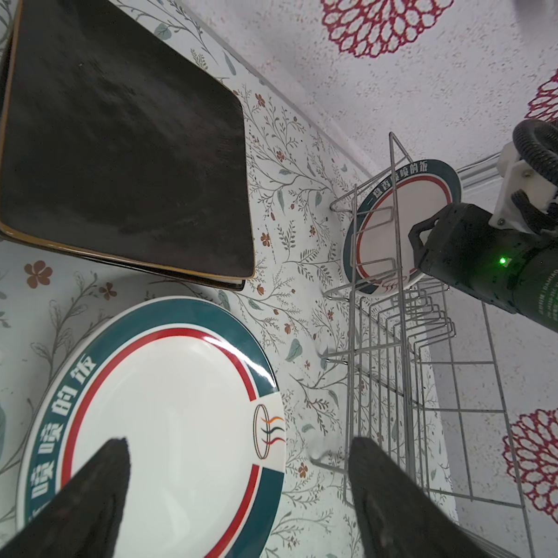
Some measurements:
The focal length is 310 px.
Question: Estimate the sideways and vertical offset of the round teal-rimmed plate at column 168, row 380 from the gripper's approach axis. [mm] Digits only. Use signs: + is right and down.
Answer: [-54, 92]

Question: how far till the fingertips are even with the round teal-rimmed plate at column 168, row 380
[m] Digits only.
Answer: 0.126

